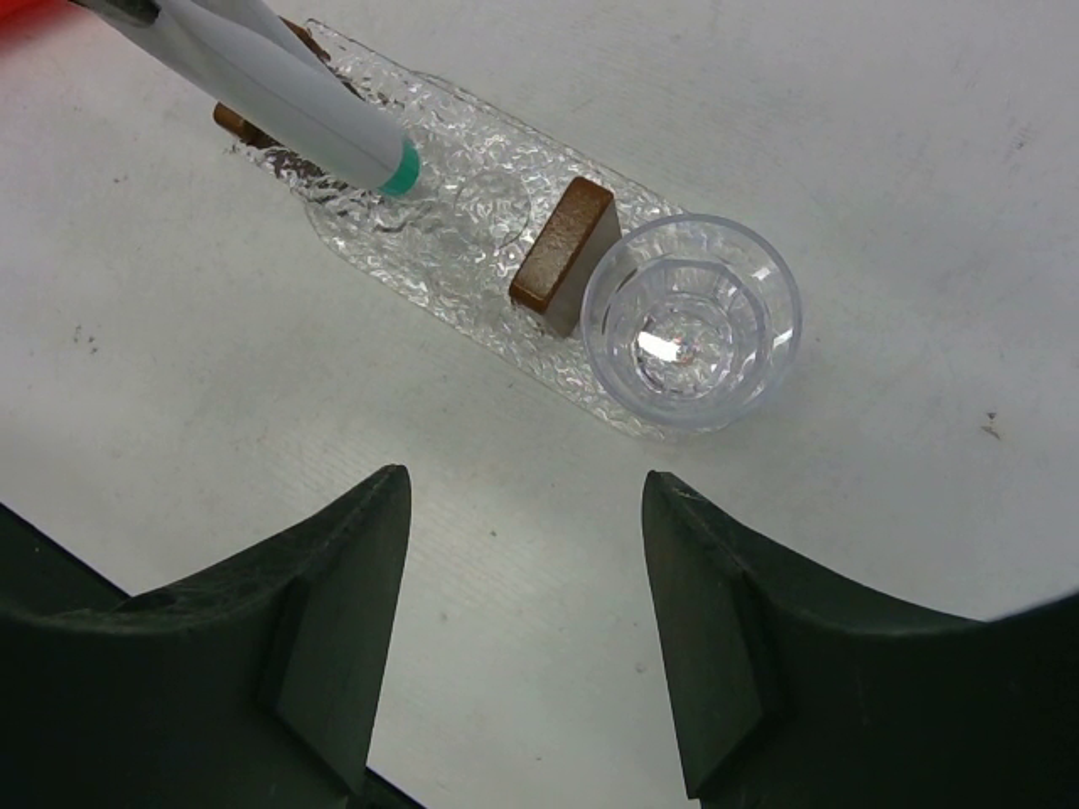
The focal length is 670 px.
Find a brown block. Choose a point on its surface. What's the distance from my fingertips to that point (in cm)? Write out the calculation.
Where the fingertips would meet: at (522, 485), depth ≈ 14.9 cm
Brown block: at (582, 228), depth ≈ 27.5 cm
Ahead = object depth − fingertip depth = 27.5 − 14.9 = 12.6 cm
Right of the fingertips ≈ 2.2 cm
Down from the fingertips ≈ -9.1 cm
Total distance = √(ahead² + right² + down²) = √(12.6² + 2.2² + (-9.1)²) = 15.7 cm
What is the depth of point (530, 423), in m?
0.357
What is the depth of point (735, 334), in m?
0.258
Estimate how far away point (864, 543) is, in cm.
32.3
